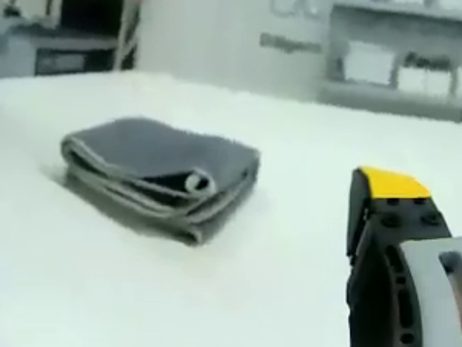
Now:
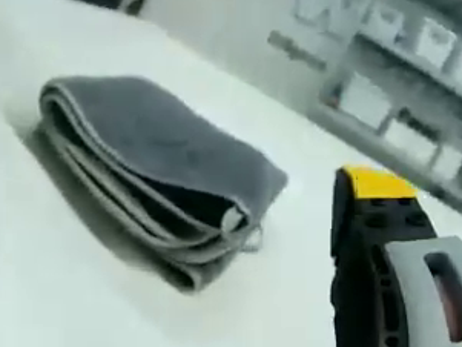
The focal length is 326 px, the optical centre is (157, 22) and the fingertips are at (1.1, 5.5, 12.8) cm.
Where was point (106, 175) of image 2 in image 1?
[119, 185]
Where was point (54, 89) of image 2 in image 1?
[68, 142]
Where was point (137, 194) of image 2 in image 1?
[142, 190]
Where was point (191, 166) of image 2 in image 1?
[173, 160]
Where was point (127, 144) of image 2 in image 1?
[126, 159]
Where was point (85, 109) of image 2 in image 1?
[92, 147]
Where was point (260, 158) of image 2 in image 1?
[222, 141]
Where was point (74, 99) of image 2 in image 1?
[83, 143]
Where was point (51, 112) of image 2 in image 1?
[72, 159]
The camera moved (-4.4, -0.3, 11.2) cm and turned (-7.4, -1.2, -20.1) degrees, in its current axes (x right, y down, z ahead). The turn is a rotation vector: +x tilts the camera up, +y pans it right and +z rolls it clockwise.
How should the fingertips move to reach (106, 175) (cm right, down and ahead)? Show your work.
Same point in image 1: (119, 185)
Lens distortion: too large to triangulate
Depth ≈ 20.2 cm
Right of the camera ≈ -3.4 cm
Down from the camera ≈ 10.4 cm
From the fingertips = (right, down, depth) - fingertips = (-3.4, 10.4, 20.2) - (1.1, 5.5, 12.8) = (-4.5, 4.9, 7.4) cm
Between the fingers? no
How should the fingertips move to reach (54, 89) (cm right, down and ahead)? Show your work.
Same point in image 1: (68, 142)
Lens distortion: too large to triangulate
Depth ≈ 24.1 cm
Right of the camera ≈ -8.0 cm
Down from the camera ≈ 5.3 cm
From the fingertips = (right, down, depth) - fingertips = (-8.0, 5.3, 24.1) - (1.1, 5.5, 12.8) = (-9.1, -0.2, 11.3) cm
Between the fingers? no
